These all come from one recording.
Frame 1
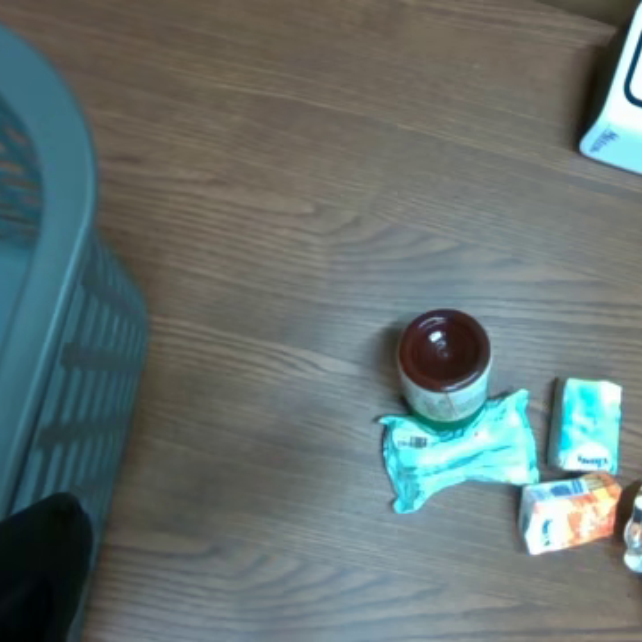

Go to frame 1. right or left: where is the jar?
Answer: right
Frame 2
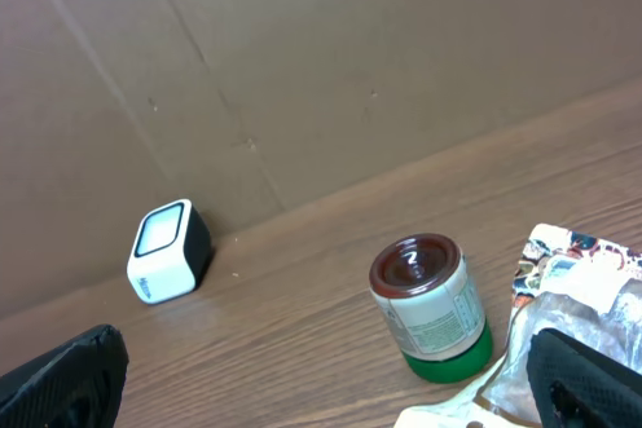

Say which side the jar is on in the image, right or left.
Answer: right
